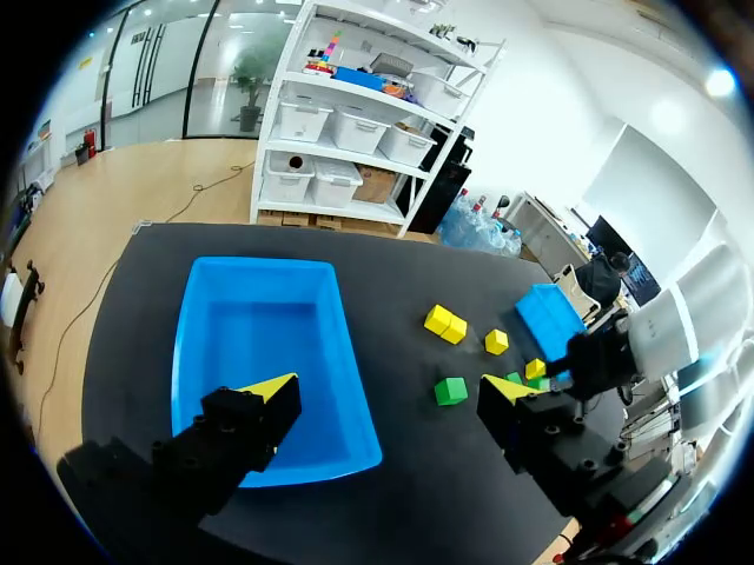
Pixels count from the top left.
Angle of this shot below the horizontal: 41°
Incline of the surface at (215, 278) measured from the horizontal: 89°
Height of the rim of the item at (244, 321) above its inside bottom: 2.7 in
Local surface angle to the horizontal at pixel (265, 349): 1°
